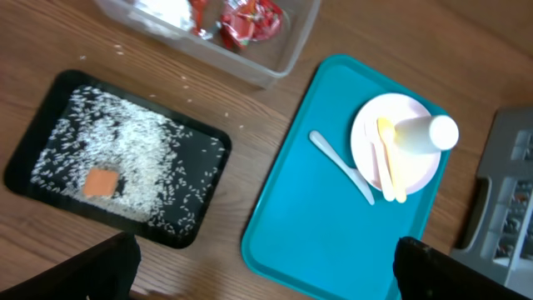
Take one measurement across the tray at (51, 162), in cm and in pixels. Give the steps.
Actual size ≈ 19.6 cm
Edge pixels: (93, 219), (144, 99)
Apparent size = √((144 - 93)² + (219 - 99)²) = 130 px
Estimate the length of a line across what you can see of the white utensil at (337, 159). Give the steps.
Actual size ≈ 16.6 cm
Edge pixels: (311, 131), (373, 197)
Apparent size = √((373 - 311)² + (197 - 131)²) = 91 px
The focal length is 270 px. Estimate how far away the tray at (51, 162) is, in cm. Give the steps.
Depth = focal length × actual size / apparent size = 270 × 19.6 / 130 = 40.7 cm
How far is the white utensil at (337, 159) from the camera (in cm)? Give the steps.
Depth = focal length × actual size / apparent size = 270 × 16.6 / 91 = 49.3 cm
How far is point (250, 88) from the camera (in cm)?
47.0
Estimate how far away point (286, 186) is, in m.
0.465
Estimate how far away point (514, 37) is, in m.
0.590
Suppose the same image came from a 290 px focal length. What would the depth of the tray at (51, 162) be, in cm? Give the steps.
Depth = focal length × actual size / apparent size = 290 × 19.6 / 130 = 43.7 cm
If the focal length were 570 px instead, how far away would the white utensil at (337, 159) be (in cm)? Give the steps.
Depth = focal length × actual size / apparent size = 570 × 16.6 / 91 = 104.0 cm
